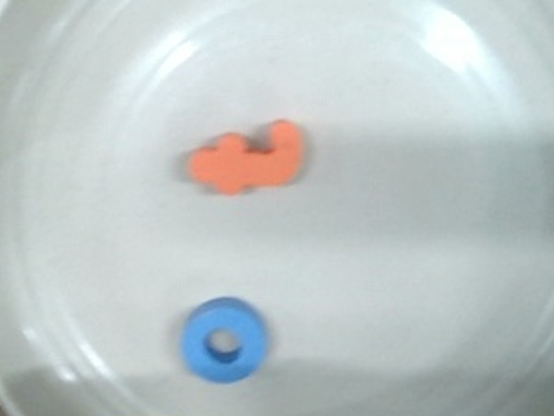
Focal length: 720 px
### the camera and the point at (477, 93) less than 30 cm apart?
Yes

### What is the distance between the camera and the point at (74, 32)? No need to be exact.
18 cm

### From where this photo was taken, how far away is the point at (294, 261)? No need to be exact.
21 cm

### Camera distance of the point at (337, 0)? No need to be exact.
19 cm

### How far into the scene is the point at (508, 304), counting from the camera? No need to be exact.
22 cm

### Quick one: depth of the point at (229, 21)? No need to be exact.
19 cm

### what's the real distance the point at (222, 98) to the point at (74, 32)
No need to be exact.
4 cm

### Is the point at (222, 98) nearer than 40 cm to the camera or not?
Yes

